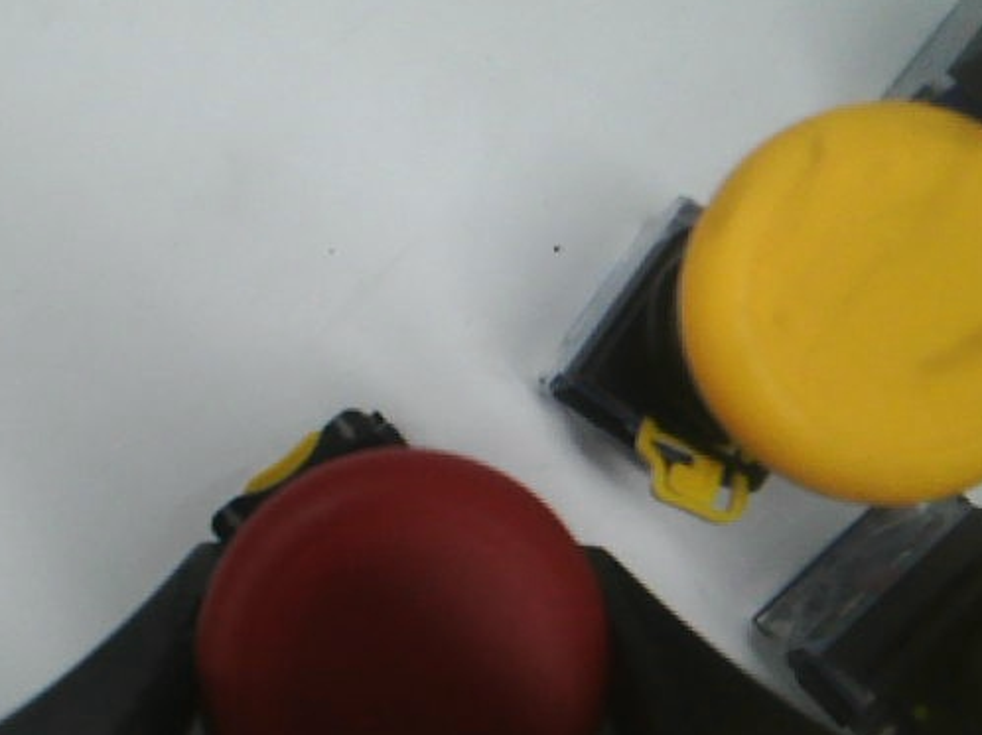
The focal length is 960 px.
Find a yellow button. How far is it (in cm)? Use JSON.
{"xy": [858, 294], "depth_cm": 9.0}
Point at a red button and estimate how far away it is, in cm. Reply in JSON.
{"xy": [405, 657], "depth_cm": 9.1}
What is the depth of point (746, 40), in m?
0.17
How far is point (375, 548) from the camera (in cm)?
9.3
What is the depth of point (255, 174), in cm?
16.4
